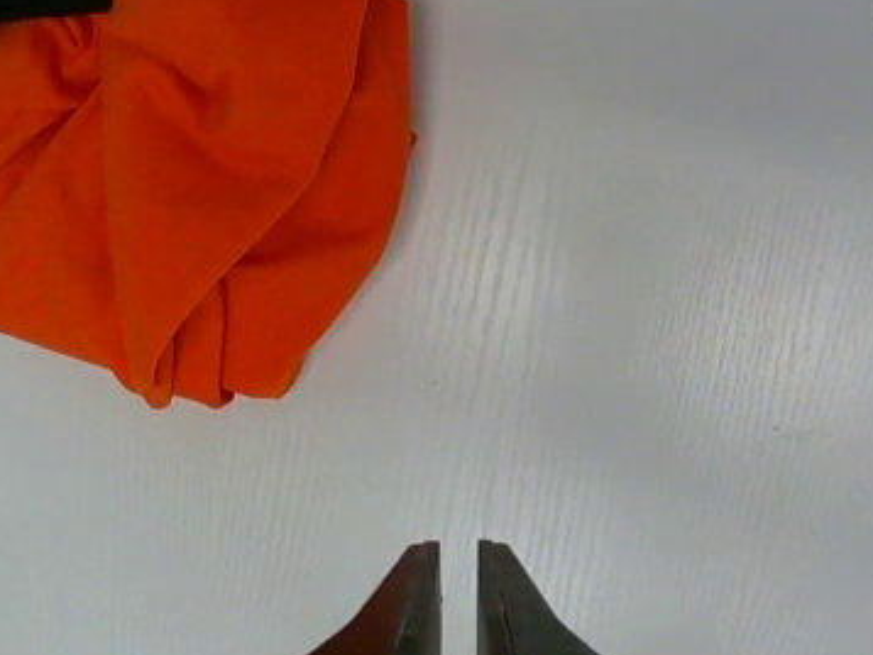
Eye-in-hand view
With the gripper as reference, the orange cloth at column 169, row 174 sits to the left.
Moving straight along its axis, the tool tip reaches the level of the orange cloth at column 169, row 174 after seventeen centimetres.
